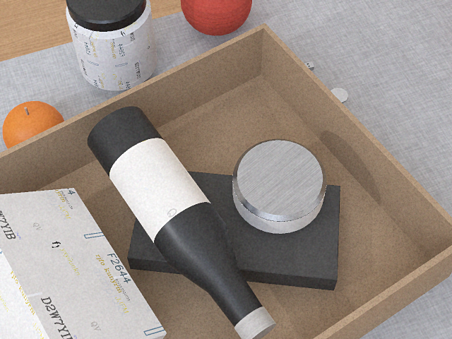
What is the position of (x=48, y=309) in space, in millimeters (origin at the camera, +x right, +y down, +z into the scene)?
(-131, 104, 516)

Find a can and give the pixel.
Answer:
(279, 186)

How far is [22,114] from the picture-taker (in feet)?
2.220

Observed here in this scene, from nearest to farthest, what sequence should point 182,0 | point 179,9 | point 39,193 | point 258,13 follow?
point 39,193
point 182,0
point 258,13
point 179,9

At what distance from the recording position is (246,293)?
567 millimetres

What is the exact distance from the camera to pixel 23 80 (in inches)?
30.50

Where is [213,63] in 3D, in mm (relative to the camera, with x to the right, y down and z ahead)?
(-13, -108, 709)

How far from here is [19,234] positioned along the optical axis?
0.557m

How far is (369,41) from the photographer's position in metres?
0.806

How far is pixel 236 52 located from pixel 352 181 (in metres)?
0.177

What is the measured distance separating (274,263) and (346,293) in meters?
0.073

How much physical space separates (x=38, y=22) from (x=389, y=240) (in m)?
1.573

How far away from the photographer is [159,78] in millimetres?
678

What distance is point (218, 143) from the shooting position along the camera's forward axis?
724mm

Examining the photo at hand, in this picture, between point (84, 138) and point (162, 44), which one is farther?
point (162, 44)

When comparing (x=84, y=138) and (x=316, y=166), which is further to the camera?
(x=84, y=138)

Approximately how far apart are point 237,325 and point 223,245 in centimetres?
6.6

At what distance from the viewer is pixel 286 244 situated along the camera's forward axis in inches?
24.86
